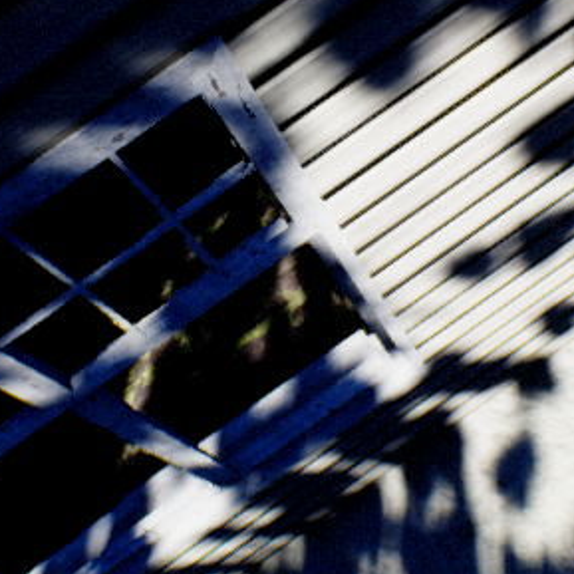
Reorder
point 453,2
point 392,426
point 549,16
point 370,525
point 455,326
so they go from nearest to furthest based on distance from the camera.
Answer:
1. point 453,2
2. point 549,16
3. point 455,326
4. point 392,426
5. point 370,525

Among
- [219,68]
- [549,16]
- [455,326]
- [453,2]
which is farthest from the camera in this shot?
[455,326]

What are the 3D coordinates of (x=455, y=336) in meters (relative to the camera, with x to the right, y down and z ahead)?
(0.73, 0.18, 2.94)

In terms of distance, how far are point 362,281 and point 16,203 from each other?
1.23m

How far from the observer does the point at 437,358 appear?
9.87ft

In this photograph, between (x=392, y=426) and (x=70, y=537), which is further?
(x=70, y=537)

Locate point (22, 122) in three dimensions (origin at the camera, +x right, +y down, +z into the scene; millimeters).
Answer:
(-554, -347, 1263)

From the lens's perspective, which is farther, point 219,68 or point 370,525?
point 370,525

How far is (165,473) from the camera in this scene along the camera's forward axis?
4.20 metres

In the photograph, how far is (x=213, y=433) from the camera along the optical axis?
418 centimetres

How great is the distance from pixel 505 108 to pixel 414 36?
53 centimetres

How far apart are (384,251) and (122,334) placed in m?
3.05

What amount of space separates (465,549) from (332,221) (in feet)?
7.08

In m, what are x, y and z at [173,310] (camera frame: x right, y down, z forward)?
(-0.35, 0.05, 1.98)

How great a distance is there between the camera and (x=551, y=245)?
2740 millimetres

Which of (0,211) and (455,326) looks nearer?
(0,211)

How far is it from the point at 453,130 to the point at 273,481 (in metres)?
1.88

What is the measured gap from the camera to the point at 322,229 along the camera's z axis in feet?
6.40

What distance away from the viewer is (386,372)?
9.73 feet

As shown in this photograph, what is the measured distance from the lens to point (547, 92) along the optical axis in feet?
6.52

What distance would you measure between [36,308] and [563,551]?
13.0 feet

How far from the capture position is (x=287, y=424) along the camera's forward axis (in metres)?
3.13

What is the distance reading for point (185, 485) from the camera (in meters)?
3.20
